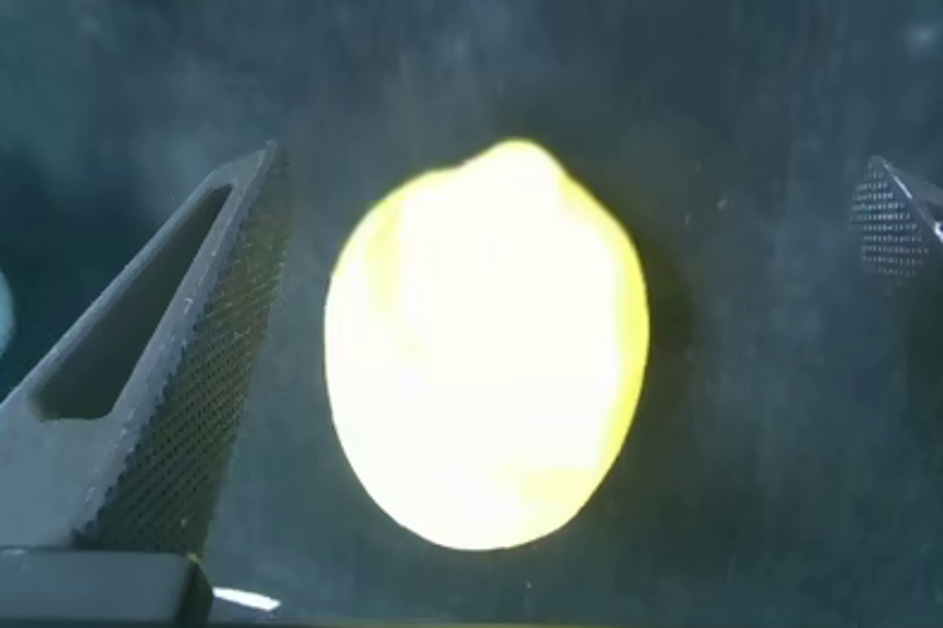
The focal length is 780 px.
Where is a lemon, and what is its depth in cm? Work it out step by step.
Position in the image: (488, 354)
Opposite edges: (487, 151), (487, 548)
Size in pixels = 548 - 151 = 397 px
Real size ~ 7.5 cm
Depth = focal length * real size / size in pixels = 780 * 7.5 / 397 = 14.7 cm
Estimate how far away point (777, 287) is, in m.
0.179
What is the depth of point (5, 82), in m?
0.188
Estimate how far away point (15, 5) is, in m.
0.182
